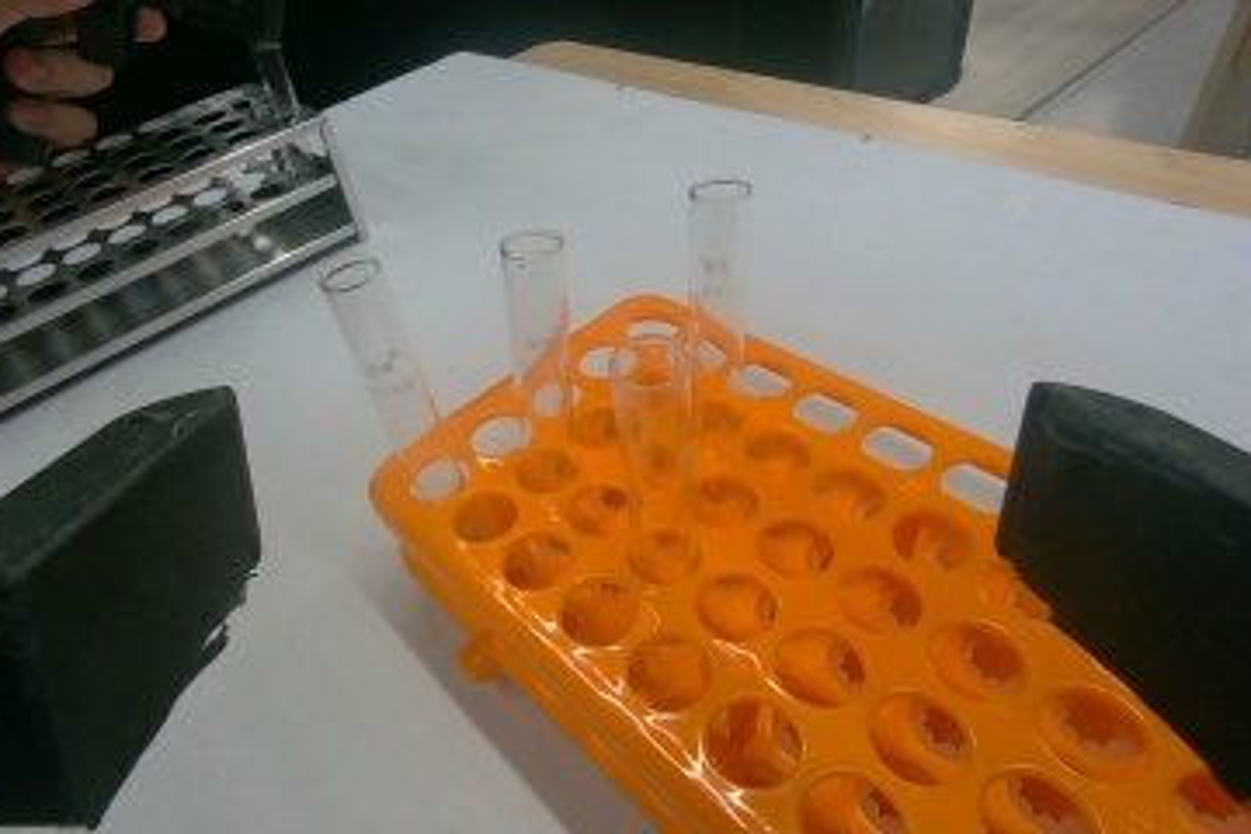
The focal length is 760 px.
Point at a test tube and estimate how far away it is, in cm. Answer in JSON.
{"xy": [356, 286], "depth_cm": 17.4}
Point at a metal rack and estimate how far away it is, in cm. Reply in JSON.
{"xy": [126, 269], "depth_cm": 36.3}
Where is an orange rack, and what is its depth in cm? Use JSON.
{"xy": [832, 682], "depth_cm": 15.9}
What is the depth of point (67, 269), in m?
0.37
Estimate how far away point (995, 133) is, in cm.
46.2
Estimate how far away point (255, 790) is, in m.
0.21
